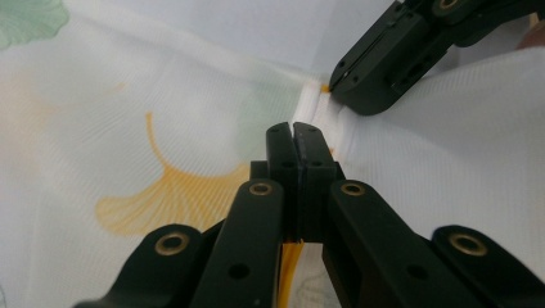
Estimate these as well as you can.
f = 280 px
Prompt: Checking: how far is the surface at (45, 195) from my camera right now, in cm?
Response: 10.8

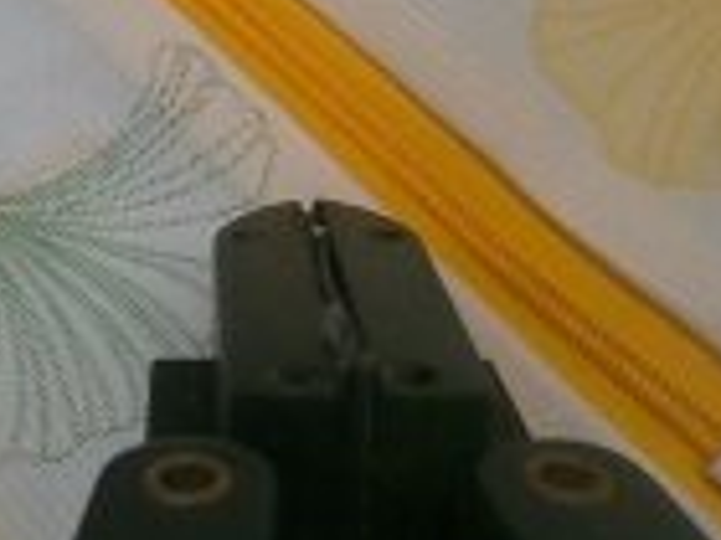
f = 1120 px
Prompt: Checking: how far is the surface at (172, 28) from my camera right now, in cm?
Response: 12.7

